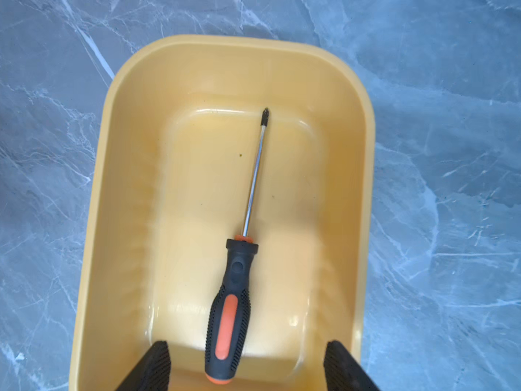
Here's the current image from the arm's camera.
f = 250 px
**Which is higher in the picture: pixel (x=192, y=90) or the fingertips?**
pixel (x=192, y=90)

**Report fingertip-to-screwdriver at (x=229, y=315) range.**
approx. 82 mm

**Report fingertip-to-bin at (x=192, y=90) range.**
approx. 176 mm

